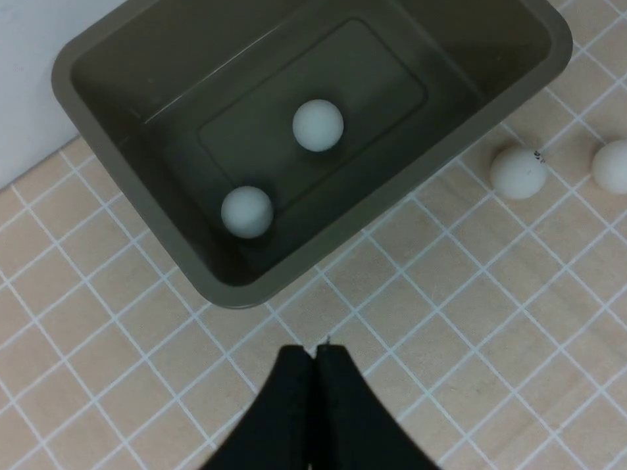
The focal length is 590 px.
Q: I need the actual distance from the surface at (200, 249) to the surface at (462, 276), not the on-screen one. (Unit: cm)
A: 20.3 cm
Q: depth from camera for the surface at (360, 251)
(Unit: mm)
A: 464 mm
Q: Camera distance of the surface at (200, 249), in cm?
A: 38.4 cm
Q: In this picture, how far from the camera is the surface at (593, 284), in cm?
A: 45.8 cm
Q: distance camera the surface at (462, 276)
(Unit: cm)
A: 45.9 cm
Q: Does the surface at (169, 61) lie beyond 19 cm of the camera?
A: yes
